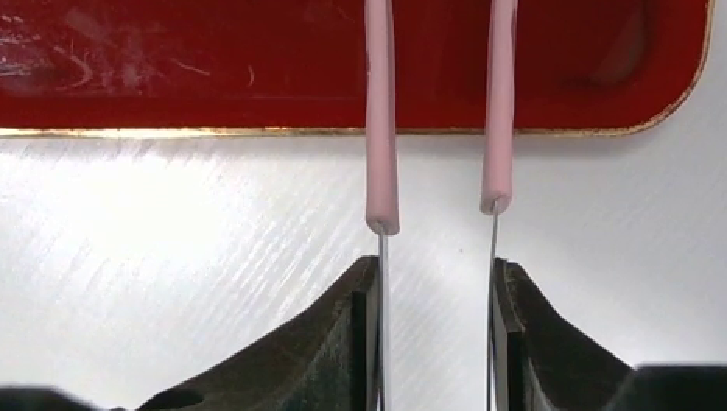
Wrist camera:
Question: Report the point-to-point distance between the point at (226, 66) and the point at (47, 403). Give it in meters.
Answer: 0.189

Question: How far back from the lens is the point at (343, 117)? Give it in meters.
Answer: 0.216

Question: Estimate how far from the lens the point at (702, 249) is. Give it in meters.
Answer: 0.243

